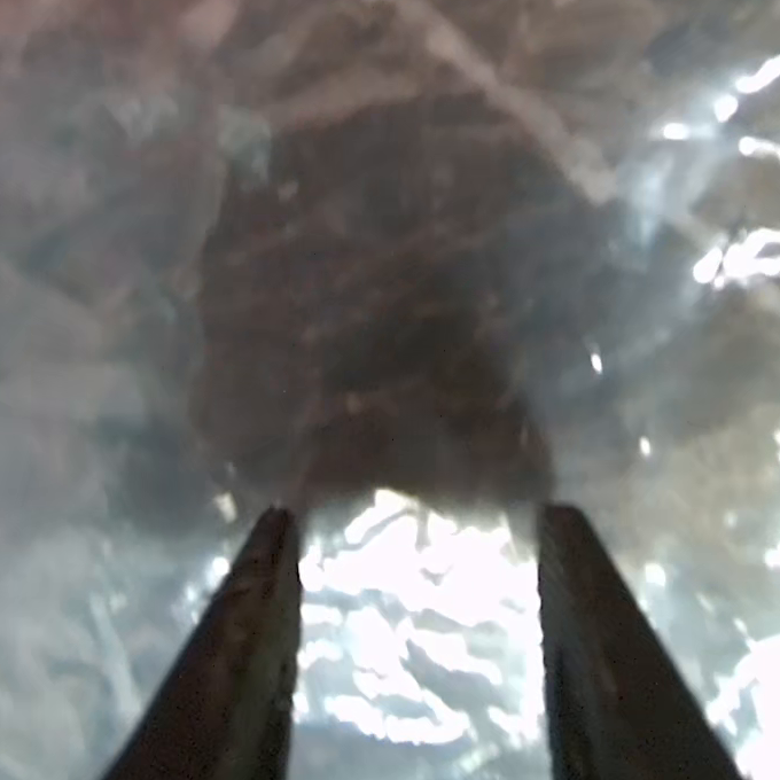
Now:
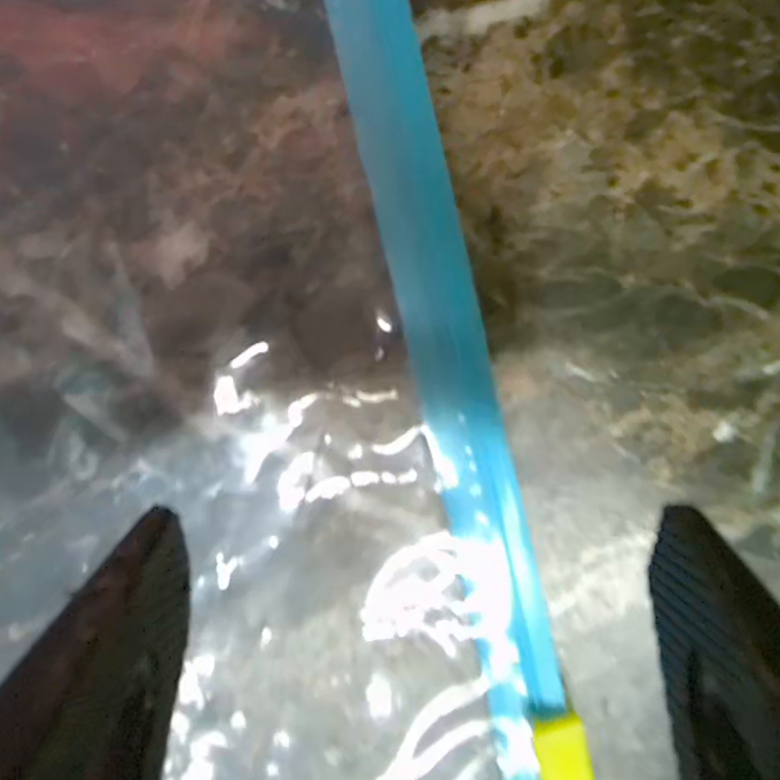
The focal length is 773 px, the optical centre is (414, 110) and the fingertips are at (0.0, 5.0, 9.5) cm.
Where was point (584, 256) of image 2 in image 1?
out of view
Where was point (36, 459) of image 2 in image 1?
[389, 204]
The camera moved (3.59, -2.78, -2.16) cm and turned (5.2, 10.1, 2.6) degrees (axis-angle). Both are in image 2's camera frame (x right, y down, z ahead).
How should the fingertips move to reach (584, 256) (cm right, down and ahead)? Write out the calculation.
In image 1: out of view, so can't triangulate
Estimated depth ≈ 11.9 cm
Right of the camera = (x − centre x) × depth / focal length = (584 − 414) × 11.9 / 773 = 2.6 cm
Down from the camera = (y − centre y) × depth / focal length = (256 − 110) × 11.9 / 773 = 2.2 cm
Offset = (right, down, depth) − fingertips = (2.6, 2.2, 11.9) − (0.0, 5.0, 9.5) = (2.6, -2.8, 2.4) cm
Between the fingers? no
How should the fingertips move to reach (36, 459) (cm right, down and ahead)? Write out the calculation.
In image 1: (389, 204)
Lens distortion: small
Corrected for the turn = (389, 204) rotated by (-5.2, -10.1, -2.6) degrees = (255, 283)
Parallax in x = 255 − 36 = 219 px
Pixels from centre = 255 − 414 = -159 px
Depth = (focal length × move right − pixels from centre × move ahead) / parallax = (773 × 3.59 − (-159) × (-2.16)) / 219 = (2775.07 − 343.44) / 219 = 2431.63 / 219 = 11.1 cm
Right of the camera ≈ -5.4 cm
Down from the camera ≈ 4.7 cm
Offset = (right, down, depth) − fingertips = (-5.4, 4.7, 11.1) − (0.0, 5.0, 9.5) = (-5.4, -0.3, 1.6) cm
Between the fingers? no
